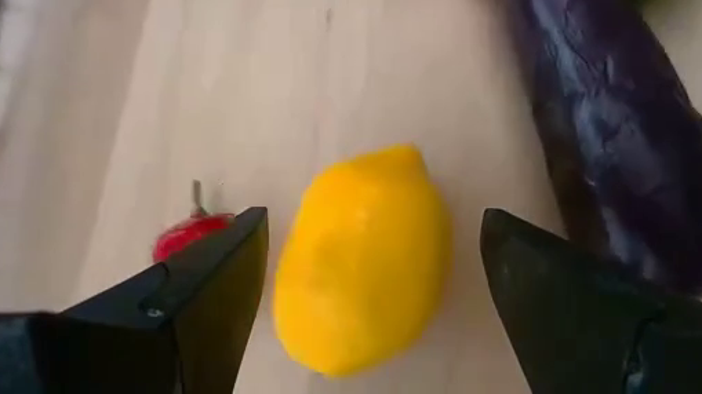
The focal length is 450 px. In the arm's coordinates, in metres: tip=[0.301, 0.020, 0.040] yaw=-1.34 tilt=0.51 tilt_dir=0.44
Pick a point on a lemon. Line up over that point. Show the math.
Lemon: at (362, 259)
Spot straight below the gripper: (381, 226)
Offset right in the picture ≈ -0.006 m
Offset up in the picture ≈ -0.010 m
Picture right, in the arm's axes = (cos(yaw), sin(yaw)) = (cos(-1.34), sin(-1.34)) = (0.229, -0.973)
Picture up, in the arm's axes = (-sin(yaw), cos(yaw)) = (0.973, 0.229)
Move = offset right × picture right + offset up × picture up = -0.006 × (0.229, -0.973) + (-0.010) × (0.973, 0.229) = (-0.011, 0.004) m
Target = tip + move = (0.301, 0.020) + (-0.011, 0.004) = (0.290, 0.024) m
Length of the move = √((-0.011)² + 0.004²) = 0.012 m
Lined up before the move (within 0.02 m)? 0.012 < 0.02, so yes
